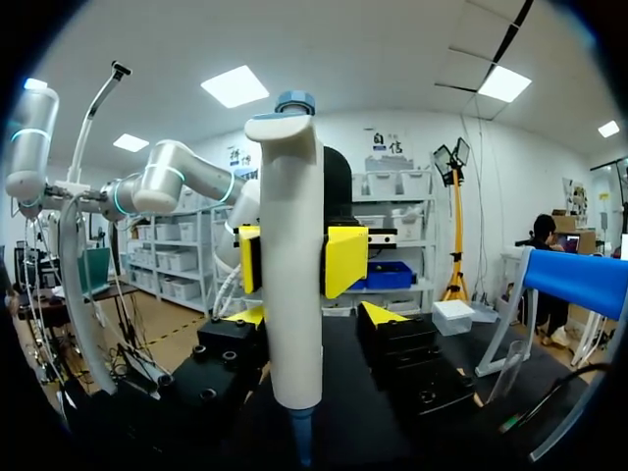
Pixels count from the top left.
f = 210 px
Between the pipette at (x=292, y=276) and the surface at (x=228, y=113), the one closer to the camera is the pipette at (x=292, y=276).
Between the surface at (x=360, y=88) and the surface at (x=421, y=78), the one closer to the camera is the surface at (x=421, y=78).
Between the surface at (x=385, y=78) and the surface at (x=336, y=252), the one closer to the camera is the surface at (x=336, y=252).
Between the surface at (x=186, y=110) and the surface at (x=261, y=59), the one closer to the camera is the surface at (x=261, y=59).
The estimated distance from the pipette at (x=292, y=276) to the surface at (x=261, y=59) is 7.0 feet.
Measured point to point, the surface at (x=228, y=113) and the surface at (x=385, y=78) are 6.6 feet apart.
